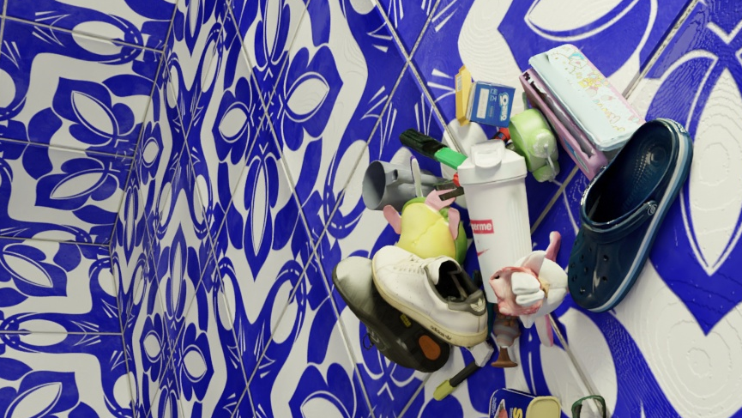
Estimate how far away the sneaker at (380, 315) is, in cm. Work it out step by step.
Edge pixels: (337, 264), (436, 371)
True size parallel to the image plane ≈ 24.4 cm
Size in pixels = √((436 - 337)² + (371 - 264)²) = 146 px
Focal length ≈ 790 px
Depth = focal length · true size / size in pixels = 790 · 24.4 / 146 = 132.0 cm
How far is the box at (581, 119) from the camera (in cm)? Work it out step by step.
Edge pixels: (533, 55), (618, 152)
True size parallel to the image plane ≈ 16.9 cm
Size in pixels = √((618 - 533)² + (152 - 55)²) = 129 px
Depth = focal length · true size / size in pixels = 790 · 16.9 / 129 = 103.5 cm
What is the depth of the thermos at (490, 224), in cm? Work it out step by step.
Edge pixels: (485, 141), (514, 265)
True size parallel to the image plane ≈ 17.7 cm
Size in pixels = √((514 - 485)² + (265 - 141)²) = 127 px
Depth = focal length · true size / size in pixels = 790 · 17.7 / 127 = 110.1 cm
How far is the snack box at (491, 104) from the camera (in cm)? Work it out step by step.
Edge pixels: (495, 83), (487, 125)
True size parallel to the image plane ≈ 6.1 cm
Size in pixels = √((495 - 487)² + (125 - 83)²) = 43 px
Depth = focal length · true size / size in pixels = 790 · 6.1 / 43 = 112.1 cm
